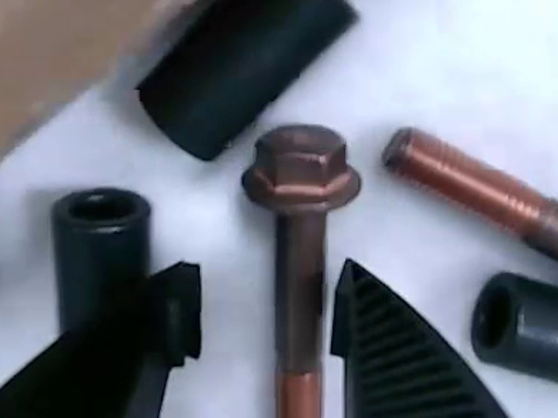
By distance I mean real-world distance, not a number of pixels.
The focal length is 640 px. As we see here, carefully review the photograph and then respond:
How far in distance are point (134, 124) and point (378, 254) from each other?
0.188 feet

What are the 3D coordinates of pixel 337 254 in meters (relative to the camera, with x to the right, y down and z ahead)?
(0.012, 0.010, 0.136)

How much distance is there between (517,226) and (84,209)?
0.081 metres

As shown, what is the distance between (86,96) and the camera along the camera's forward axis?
4.92 inches

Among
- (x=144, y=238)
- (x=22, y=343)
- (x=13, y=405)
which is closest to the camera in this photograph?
(x=13, y=405)

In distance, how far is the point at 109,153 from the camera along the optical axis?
129 mm

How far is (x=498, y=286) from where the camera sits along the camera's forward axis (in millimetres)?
133

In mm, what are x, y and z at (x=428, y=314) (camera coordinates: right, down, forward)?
(32, 23, 142)

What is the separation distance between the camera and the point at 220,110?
10.7cm

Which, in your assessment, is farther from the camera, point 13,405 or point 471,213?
point 471,213

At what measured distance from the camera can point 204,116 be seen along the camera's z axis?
0.107m

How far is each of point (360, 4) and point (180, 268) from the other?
0.061 meters

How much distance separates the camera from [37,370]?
3.86 inches

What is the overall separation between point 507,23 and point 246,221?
0.205ft

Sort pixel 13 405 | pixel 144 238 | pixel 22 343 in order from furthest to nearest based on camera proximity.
pixel 22 343 → pixel 144 238 → pixel 13 405

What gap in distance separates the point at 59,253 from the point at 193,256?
0.095 feet

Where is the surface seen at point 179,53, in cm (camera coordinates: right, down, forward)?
(-1.7, -2.6, 10.7)

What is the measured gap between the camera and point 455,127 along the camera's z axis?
0.420 feet

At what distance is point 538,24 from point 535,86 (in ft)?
0.037

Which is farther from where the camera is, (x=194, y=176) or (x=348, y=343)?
(x=194, y=176)

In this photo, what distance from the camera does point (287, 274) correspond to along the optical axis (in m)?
0.128

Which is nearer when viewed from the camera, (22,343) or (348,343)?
(348,343)

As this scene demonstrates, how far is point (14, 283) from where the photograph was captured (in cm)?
13.8
